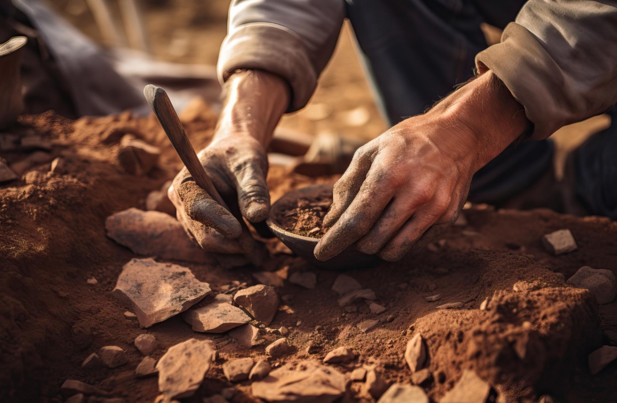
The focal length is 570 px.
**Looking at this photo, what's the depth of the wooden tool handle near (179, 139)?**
Around 0.466 m.

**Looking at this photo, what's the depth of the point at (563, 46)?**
Around 0.486 m.

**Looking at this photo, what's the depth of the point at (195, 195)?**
Around 0.484 m.

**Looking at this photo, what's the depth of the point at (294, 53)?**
Around 0.592 m.

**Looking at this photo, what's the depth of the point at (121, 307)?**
Around 0.488 m.

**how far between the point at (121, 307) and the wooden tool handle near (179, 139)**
Looks like 0.154 m.

